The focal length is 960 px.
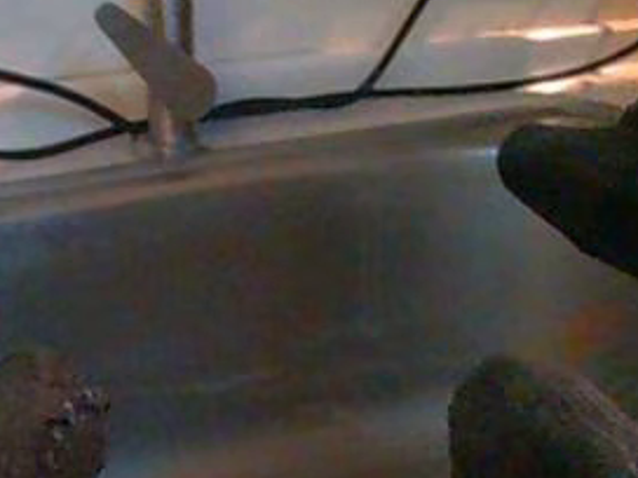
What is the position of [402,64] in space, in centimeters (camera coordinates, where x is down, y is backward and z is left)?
(-11.0, -63.1, -5.1)

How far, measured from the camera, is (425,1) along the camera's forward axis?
1.941 ft

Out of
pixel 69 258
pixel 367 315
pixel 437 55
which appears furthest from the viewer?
pixel 437 55

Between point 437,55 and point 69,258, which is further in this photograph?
point 437,55

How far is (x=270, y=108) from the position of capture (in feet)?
1.908

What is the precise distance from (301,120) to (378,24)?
0.296ft

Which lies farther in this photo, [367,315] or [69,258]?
[367,315]

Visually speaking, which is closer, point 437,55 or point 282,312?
point 282,312

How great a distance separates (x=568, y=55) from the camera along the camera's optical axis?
690 millimetres

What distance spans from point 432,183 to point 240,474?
0.190m

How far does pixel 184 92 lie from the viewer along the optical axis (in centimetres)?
47.0

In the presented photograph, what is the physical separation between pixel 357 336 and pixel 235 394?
0.258 ft

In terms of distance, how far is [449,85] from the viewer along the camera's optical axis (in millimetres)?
646

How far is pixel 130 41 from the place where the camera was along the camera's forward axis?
0.451 meters

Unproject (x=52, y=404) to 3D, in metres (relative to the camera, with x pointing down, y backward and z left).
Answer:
(0.016, -0.086, 0.025)

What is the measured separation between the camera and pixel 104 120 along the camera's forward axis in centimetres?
52.1

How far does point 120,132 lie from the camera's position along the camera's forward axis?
0.525 m

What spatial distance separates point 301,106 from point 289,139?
0.154 ft

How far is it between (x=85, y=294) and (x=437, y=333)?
211 mm

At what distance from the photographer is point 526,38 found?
2.215ft

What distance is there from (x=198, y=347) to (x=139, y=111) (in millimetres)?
136

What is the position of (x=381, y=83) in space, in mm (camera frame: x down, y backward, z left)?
(-97, -621, -37)

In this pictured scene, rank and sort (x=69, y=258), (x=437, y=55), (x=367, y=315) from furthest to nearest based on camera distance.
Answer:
(x=437, y=55), (x=367, y=315), (x=69, y=258)
